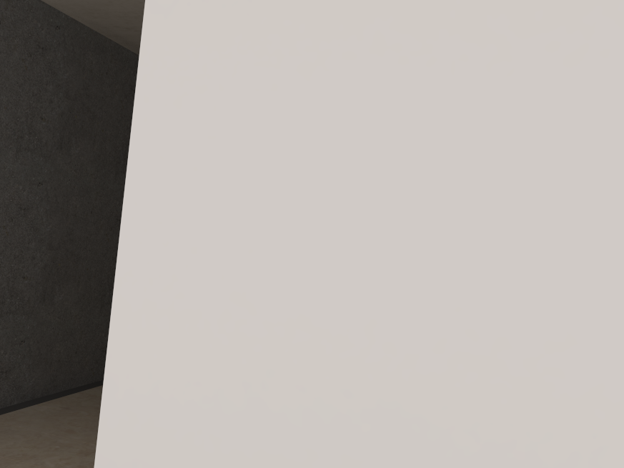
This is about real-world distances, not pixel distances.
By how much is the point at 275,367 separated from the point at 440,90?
801 millimetres

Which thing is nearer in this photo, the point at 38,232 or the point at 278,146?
the point at 278,146

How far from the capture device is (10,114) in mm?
3673

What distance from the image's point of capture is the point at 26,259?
154 inches

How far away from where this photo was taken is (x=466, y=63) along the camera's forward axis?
151 centimetres

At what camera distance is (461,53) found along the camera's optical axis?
1516mm

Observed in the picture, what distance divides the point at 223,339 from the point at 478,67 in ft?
3.06

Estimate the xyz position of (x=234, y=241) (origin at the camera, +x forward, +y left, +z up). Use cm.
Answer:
(167, 21, -2)

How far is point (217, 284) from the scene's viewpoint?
1.68 meters

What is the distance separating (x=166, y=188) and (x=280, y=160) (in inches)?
13.5

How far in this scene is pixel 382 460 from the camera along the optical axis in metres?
1.53

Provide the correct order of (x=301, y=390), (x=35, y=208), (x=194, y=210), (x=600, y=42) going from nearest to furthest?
(x=600, y=42), (x=301, y=390), (x=194, y=210), (x=35, y=208)

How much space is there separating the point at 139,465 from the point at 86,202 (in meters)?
3.02

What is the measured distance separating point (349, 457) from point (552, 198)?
0.78 meters

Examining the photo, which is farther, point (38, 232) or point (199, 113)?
point (38, 232)

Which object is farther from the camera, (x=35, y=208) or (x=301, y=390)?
(x=35, y=208)

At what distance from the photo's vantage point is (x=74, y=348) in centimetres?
444

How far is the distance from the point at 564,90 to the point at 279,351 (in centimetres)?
92

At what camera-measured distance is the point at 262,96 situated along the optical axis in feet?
5.47

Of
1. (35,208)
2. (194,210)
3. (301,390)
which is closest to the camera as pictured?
(301,390)

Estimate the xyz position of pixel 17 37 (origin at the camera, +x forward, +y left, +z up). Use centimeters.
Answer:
(367, 173, 115)

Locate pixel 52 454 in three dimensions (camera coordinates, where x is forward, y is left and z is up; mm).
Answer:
(3173, 1308, -1110)

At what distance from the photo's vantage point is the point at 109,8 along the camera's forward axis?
3.84m
